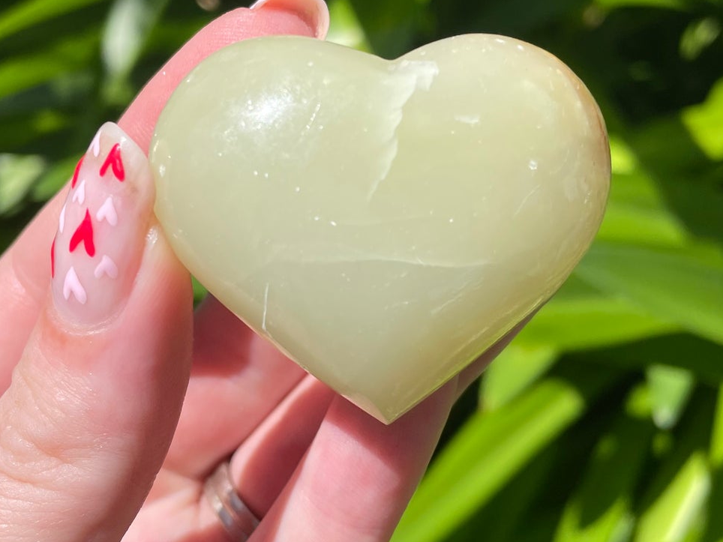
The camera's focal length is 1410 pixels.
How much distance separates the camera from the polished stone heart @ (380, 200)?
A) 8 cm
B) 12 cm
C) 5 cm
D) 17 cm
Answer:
D) 17 cm
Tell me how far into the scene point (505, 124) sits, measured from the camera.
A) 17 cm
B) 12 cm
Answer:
A) 17 cm
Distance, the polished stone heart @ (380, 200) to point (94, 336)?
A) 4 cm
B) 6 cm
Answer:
A) 4 cm
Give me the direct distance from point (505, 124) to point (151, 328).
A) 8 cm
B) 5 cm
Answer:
B) 5 cm
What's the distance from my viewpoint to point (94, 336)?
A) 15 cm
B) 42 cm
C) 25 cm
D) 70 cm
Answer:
A) 15 cm
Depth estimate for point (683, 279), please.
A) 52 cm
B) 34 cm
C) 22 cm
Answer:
C) 22 cm
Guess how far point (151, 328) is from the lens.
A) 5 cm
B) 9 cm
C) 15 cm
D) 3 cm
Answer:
C) 15 cm
